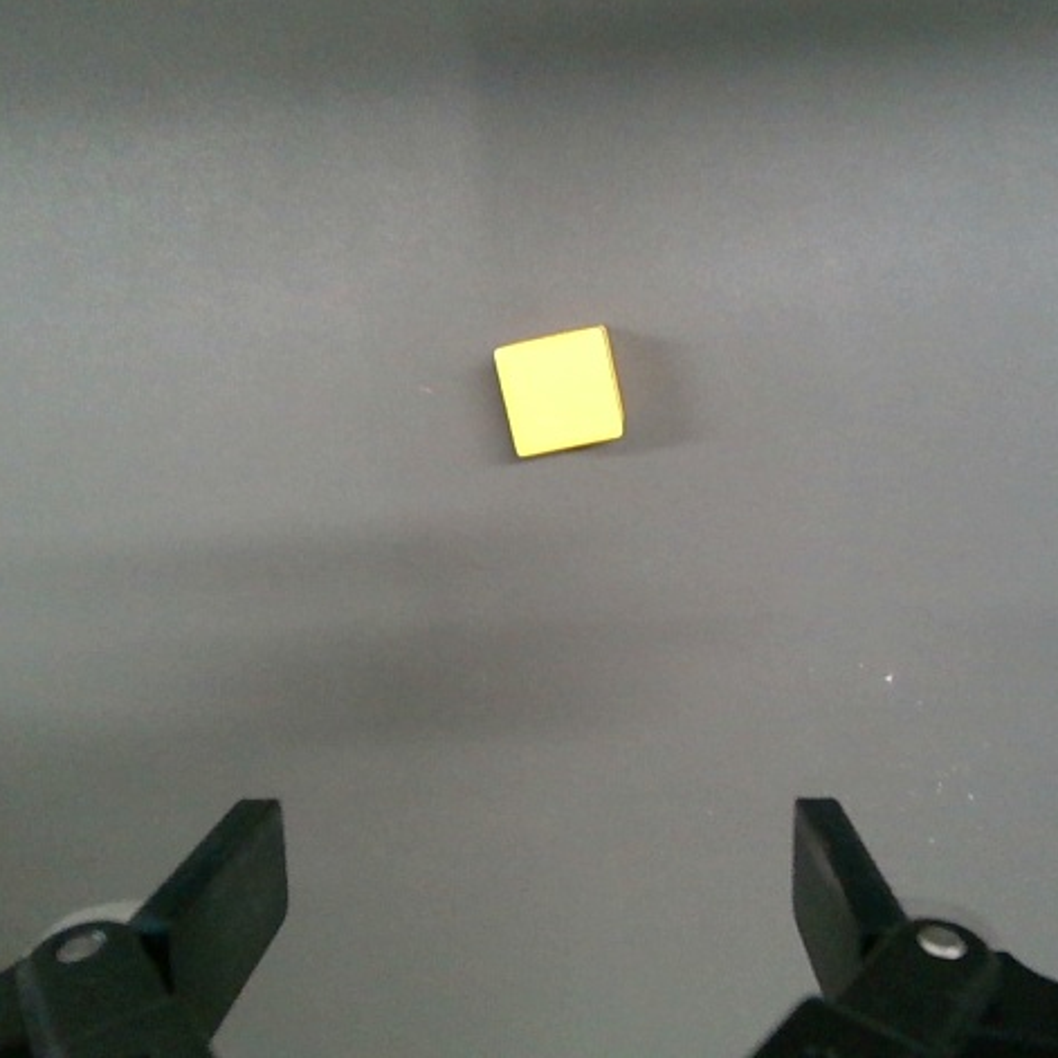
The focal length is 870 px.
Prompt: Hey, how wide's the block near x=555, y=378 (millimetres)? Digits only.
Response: 50

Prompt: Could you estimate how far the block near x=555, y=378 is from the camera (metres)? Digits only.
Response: 0.386

